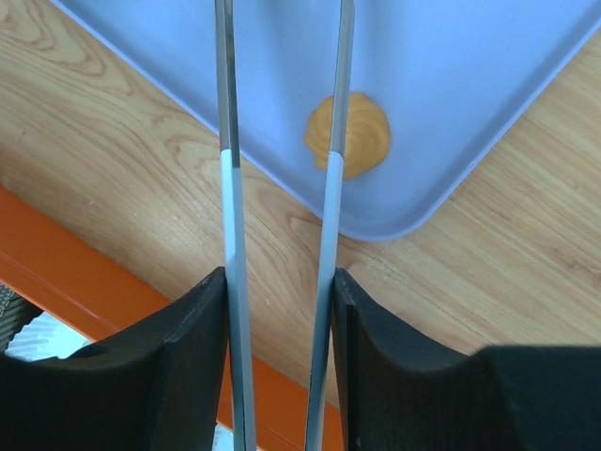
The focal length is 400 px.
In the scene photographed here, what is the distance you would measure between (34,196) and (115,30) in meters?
0.103

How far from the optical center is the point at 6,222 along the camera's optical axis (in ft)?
0.657

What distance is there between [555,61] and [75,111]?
242 millimetres

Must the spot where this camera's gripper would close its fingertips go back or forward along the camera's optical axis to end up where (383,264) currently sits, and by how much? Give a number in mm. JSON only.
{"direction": "forward", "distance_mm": 70}

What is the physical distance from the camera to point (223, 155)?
0.464ft

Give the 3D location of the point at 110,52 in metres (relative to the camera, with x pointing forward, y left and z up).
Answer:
(0.208, 0.099, 0.090)

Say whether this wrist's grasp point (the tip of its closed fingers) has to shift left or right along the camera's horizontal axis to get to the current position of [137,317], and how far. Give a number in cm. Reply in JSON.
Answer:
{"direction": "left", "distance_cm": 7.4}

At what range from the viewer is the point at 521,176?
0.205m

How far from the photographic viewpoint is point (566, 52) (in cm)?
18.5

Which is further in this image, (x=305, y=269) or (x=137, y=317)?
(x=305, y=269)

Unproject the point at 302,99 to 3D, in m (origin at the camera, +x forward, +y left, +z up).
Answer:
(0.203, -0.001, 0.064)

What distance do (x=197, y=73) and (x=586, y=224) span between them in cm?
21.4

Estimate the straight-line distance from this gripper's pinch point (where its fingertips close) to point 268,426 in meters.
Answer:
0.088

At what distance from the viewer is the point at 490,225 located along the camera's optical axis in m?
0.211

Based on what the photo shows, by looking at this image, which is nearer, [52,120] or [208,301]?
[208,301]

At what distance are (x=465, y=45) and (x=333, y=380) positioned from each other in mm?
189

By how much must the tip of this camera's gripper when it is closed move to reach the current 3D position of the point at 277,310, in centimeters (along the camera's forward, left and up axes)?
(7.9, 0.6, -2.9)

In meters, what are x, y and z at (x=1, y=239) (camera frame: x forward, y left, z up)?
(0.188, 0.141, -0.006)

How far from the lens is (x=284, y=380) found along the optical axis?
23.1cm

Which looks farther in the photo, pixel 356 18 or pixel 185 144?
pixel 185 144

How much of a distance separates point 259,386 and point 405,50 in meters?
0.186

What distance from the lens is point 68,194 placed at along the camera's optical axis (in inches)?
8.82

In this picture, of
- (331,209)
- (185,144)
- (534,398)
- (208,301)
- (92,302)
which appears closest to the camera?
(534,398)

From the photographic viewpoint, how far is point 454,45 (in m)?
0.193

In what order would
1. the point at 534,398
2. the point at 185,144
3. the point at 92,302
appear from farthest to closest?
the point at 185,144, the point at 92,302, the point at 534,398

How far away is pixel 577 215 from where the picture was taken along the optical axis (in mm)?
207

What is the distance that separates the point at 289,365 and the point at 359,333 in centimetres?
16.0
